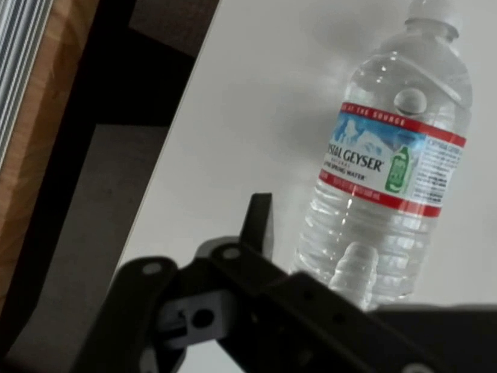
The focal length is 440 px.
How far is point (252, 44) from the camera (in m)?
0.266
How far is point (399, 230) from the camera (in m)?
0.207
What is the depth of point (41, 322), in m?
1.173
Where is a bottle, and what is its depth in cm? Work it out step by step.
Position in the image: (395, 147)
Endpoints: (334, 130), (453, 170)
Apparent size = √((453 - 334)² + (170 - 130)²) = 126 px
Physical size ≈ 6.1 cm
Depth = focal length × physical size / apparent size = 440 × 6.1 / 126 = 21.3 cm
